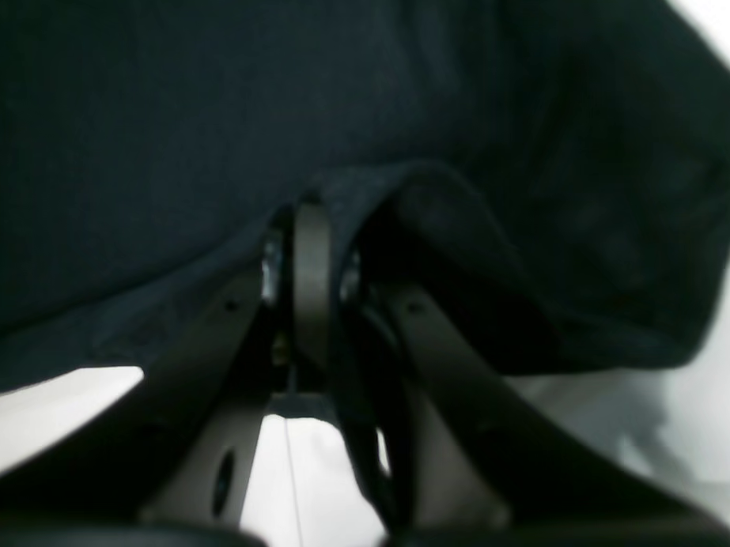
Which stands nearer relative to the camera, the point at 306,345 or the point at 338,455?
the point at 306,345

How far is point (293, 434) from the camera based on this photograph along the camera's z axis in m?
0.219

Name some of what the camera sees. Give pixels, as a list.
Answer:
- T-shirt (90,133)

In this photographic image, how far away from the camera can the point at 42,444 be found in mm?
289

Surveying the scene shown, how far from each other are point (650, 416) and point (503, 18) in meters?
0.152

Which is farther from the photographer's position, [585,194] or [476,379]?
[585,194]

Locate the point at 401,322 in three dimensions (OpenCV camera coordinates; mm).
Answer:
(6, 9, 81)

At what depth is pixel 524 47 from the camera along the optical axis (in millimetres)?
147

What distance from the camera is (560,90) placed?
0.147 meters

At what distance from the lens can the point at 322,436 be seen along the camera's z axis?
214 mm

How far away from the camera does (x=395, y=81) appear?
16.1cm

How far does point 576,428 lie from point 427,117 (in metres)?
0.134

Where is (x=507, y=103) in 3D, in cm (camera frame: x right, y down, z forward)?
(4.7, -5.7, 15.1)

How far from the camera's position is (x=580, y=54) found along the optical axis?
14.3 cm

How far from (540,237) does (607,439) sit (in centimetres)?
8.7

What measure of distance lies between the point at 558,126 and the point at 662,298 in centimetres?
6.4

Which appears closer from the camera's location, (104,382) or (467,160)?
(467,160)

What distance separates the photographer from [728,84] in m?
0.142
